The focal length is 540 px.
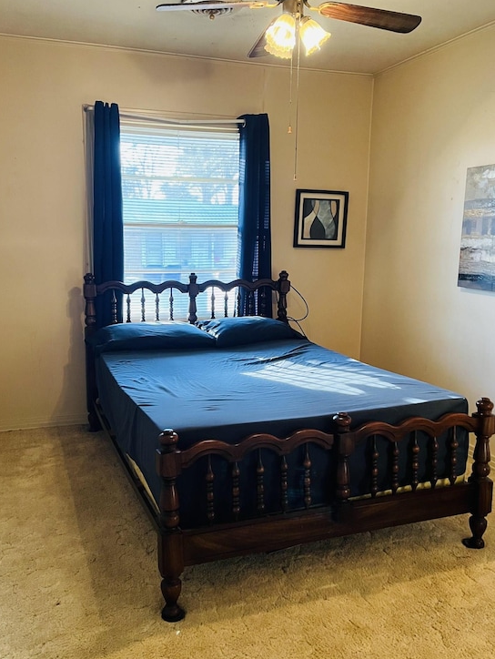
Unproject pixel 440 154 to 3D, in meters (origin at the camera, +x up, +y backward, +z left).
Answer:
(1.25, -3.87, -1.38)

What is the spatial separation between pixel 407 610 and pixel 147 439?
1241mm

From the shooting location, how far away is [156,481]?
219cm

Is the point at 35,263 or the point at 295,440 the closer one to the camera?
the point at 295,440

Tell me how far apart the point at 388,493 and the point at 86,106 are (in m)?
3.26

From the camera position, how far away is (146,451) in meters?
2.34

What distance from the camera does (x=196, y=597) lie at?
86.4 inches

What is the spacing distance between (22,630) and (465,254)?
3.28 meters

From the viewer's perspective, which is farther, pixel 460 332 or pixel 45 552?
pixel 460 332

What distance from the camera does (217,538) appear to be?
214 cm

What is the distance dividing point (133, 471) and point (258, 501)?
2.60 ft

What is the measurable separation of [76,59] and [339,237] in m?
2.46

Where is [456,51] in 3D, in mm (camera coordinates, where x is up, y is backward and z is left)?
(1870, -3657, -1404)

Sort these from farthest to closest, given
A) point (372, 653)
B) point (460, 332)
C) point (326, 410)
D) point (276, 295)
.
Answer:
point (276, 295), point (460, 332), point (326, 410), point (372, 653)

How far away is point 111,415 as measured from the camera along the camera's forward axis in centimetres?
319

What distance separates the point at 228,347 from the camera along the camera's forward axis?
384cm

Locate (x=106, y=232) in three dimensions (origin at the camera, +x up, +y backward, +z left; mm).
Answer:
(703, -3895, 1022)

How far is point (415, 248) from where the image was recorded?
13.7ft

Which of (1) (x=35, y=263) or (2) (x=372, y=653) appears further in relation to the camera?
(1) (x=35, y=263)

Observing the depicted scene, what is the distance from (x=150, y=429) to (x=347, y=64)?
11.1ft

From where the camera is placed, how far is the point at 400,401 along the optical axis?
8.24 ft

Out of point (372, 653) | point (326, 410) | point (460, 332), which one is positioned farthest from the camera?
point (460, 332)

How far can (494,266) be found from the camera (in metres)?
3.44
